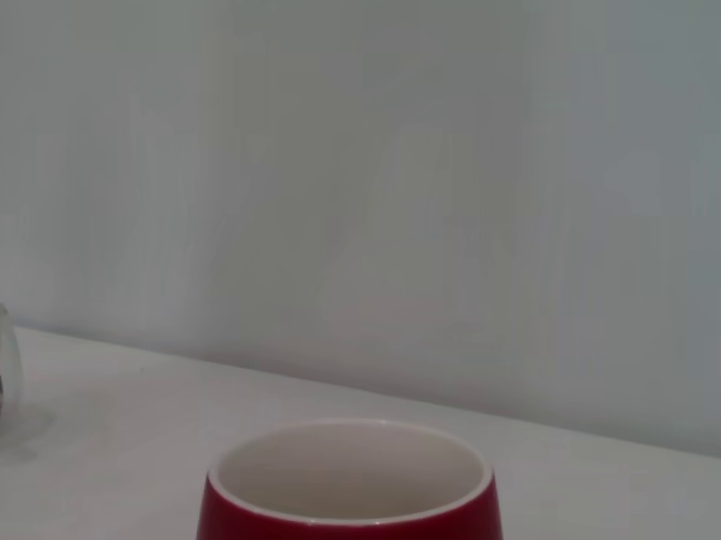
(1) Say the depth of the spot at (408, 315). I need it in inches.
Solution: Approximately 21.9 in.
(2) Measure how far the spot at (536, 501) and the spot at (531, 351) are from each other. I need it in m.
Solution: About 0.122 m.
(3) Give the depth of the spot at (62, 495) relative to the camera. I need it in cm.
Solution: About 41.7 cm.
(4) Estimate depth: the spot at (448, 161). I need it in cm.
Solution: 52.4 cm or so.
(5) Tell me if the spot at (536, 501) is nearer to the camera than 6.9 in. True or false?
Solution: False.
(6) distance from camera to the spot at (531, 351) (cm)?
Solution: 52.5 cm.
